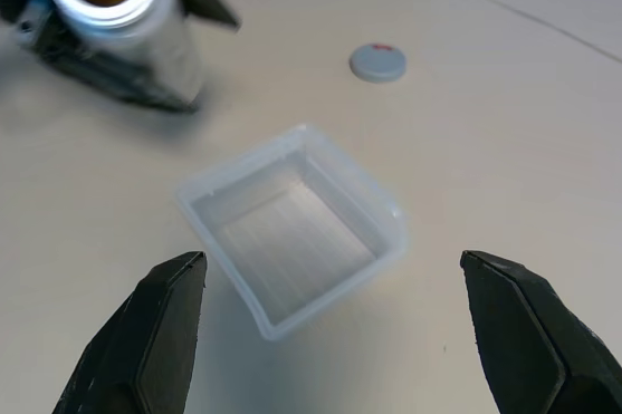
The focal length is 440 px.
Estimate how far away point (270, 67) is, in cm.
40.0
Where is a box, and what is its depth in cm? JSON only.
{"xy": [296, 227], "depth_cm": 29.4}
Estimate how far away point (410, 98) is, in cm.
37.0
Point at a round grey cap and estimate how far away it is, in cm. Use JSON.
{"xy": [378, 61], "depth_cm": 39.3}
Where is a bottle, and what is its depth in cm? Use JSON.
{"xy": [126, 13], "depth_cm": 20.3}
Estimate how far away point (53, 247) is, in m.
0.284
